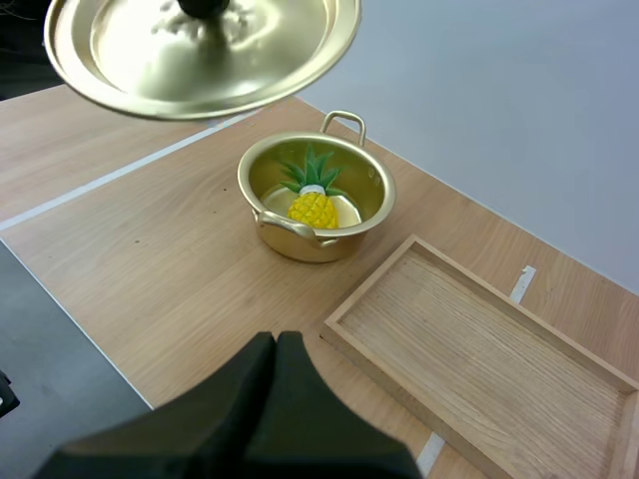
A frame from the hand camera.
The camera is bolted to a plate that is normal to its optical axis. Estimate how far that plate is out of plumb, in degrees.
~48°
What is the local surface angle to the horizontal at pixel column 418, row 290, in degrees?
~1°
